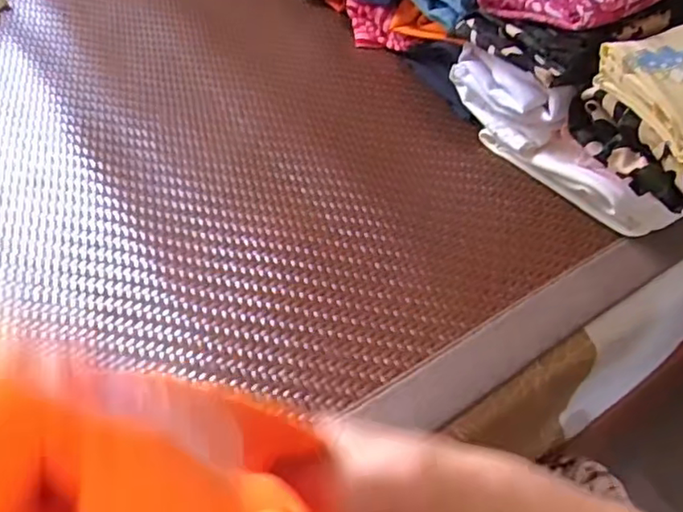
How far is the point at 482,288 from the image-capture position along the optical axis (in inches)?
18.73

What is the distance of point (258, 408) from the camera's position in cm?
24.9

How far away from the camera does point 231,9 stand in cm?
79.4

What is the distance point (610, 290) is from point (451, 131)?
0.226 metres

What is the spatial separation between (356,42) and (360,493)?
1.906 feet

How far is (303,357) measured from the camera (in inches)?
17.08

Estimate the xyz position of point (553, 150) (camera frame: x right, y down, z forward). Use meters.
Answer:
(0.191, -0.095, 0.546)

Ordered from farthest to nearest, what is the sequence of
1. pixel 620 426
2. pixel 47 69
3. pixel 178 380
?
pixel 620 426 > pixel 47 69 > pixel 178 380

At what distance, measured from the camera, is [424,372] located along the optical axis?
1.392 ft

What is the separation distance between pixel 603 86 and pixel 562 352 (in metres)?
0.211

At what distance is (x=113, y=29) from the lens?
741 mm

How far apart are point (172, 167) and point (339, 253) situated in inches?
7.35

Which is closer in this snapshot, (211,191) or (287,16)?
(211,191)

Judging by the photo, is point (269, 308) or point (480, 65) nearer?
point (269, 308)

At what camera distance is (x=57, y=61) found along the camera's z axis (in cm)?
68.5

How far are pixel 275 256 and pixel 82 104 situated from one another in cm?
28.8

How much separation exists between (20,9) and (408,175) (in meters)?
0.519

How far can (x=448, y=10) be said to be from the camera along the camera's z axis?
59.1cm

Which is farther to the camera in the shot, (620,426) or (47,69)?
(620,426)

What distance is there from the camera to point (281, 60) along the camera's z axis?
0.713 metres

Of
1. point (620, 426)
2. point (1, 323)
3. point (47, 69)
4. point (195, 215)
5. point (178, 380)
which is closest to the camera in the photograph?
point (178, 380)

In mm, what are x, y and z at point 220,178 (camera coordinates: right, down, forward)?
(-107, -69, 565)

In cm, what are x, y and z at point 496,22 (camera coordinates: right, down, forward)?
(13.9, -20.7, 54.0)
